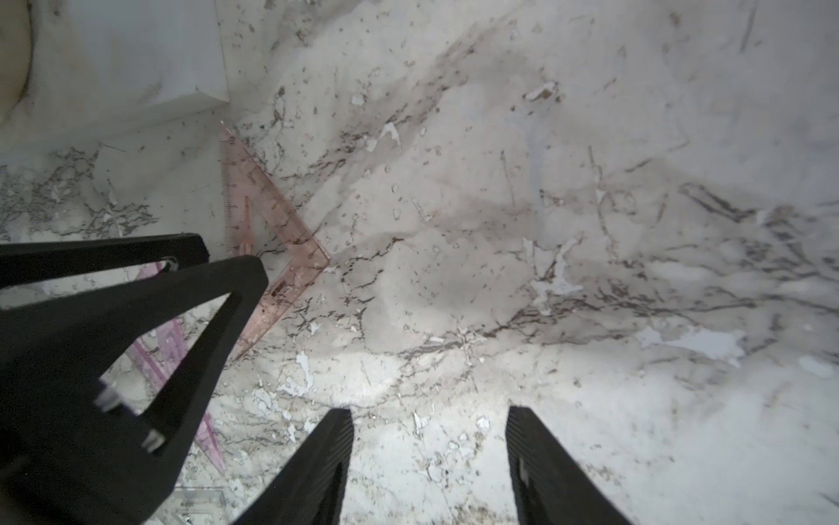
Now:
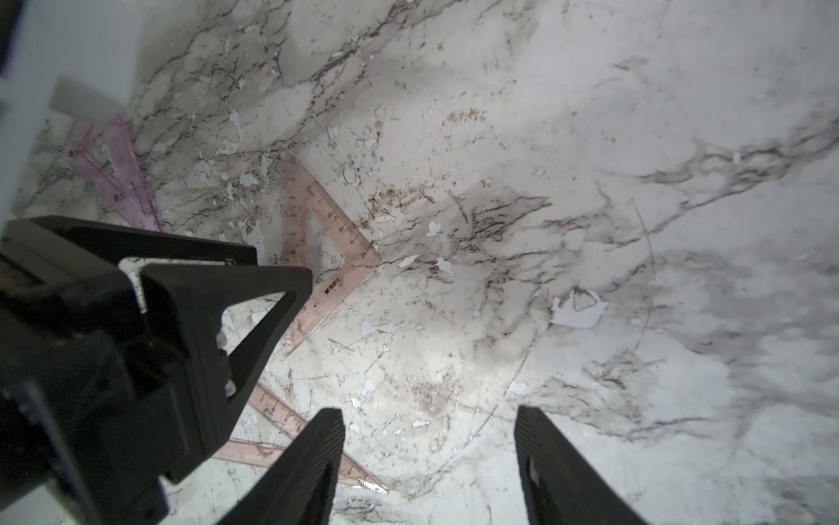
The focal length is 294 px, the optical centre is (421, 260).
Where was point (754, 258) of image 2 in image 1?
out of view
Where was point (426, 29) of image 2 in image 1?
[561, 354]
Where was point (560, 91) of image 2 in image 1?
[735, 494]
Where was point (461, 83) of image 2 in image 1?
[597, 434]
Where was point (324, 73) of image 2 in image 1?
[418, 355]
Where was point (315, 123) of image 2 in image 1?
[399, 403]
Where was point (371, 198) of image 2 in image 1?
[459, 507]
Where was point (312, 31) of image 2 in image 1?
[407, 301]
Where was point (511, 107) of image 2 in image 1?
[659, 486]
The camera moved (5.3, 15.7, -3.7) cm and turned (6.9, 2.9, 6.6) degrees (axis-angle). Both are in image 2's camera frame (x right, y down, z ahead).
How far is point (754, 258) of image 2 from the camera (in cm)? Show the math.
Same point in image 1: out of view, so can't triangulate
Depth ~ 12.9 cm
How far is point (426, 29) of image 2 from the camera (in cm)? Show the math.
Same point in image 1: (561, 354)
Lens distortion: small, but non-square pixels can throw off triangulation
Depth ~ 15.4 cm
